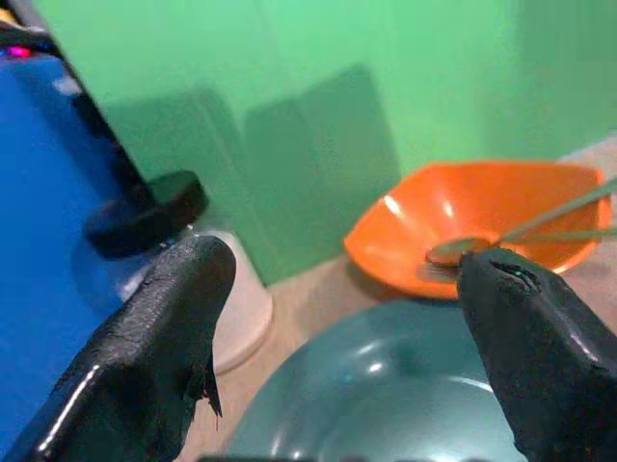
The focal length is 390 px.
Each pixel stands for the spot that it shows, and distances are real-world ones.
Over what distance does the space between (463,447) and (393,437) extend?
0.040 meters

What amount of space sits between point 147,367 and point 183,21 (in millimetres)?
304

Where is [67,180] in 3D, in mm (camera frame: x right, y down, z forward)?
(-208, -45, 336)

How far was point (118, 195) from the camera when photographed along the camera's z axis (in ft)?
1.238

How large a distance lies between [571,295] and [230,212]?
32.3cm

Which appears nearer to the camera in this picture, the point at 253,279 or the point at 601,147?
the point at 253,279

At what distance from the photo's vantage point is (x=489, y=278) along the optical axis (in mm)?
87

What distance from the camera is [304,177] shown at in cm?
37.0

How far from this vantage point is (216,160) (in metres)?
0.347

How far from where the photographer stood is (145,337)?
0.211 ft

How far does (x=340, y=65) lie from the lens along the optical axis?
335 millimetres

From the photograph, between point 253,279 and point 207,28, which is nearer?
point 207,28

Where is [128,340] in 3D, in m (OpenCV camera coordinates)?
(-0.029, 0.017, 0.063)

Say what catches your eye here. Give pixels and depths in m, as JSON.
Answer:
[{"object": "plate", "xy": [387, 396], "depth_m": 0.258}, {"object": "bowl", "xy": [473, 216], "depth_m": 0.360}]

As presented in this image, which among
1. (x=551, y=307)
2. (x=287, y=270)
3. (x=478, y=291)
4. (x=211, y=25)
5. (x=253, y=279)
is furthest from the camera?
(x=287, y=270)

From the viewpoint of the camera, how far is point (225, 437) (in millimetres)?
279

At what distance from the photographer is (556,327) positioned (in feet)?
0.218

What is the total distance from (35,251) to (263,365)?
0.190 metres
